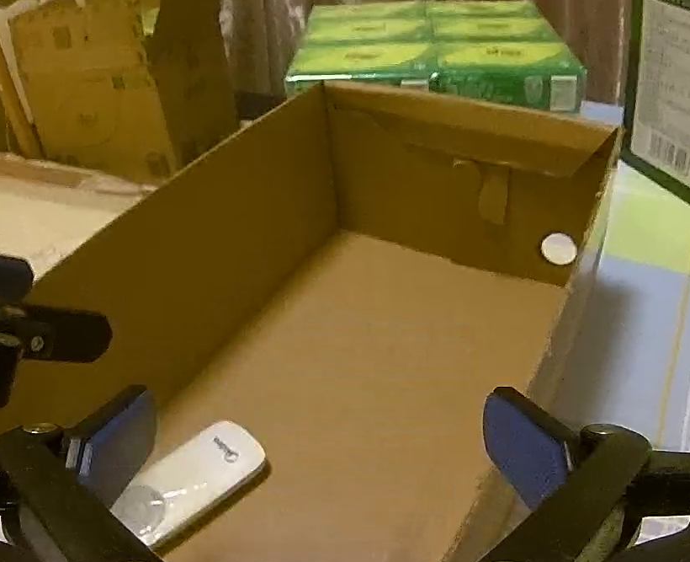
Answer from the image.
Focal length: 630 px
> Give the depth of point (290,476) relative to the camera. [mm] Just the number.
329
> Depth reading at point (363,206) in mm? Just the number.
478
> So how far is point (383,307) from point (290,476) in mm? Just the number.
145
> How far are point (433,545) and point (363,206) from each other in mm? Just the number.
267
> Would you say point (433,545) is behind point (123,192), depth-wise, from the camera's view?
no
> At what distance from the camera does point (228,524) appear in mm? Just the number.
305
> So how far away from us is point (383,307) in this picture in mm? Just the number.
429
